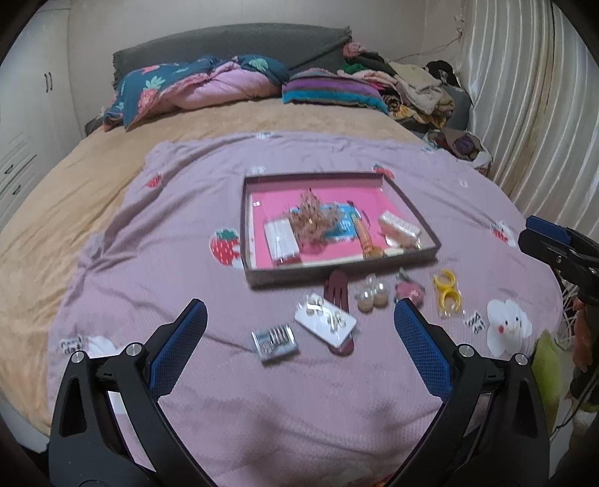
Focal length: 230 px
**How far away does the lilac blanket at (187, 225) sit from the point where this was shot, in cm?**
36.1 centimetres

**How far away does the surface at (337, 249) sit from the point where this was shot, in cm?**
35.2 centimetres

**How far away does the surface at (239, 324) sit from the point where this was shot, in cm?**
25.4 centimetres

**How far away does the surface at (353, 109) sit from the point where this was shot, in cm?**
106.1 centimetres

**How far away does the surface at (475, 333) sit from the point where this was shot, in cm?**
24.4 centimetres

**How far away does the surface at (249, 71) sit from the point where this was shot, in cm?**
102.3 centimetres

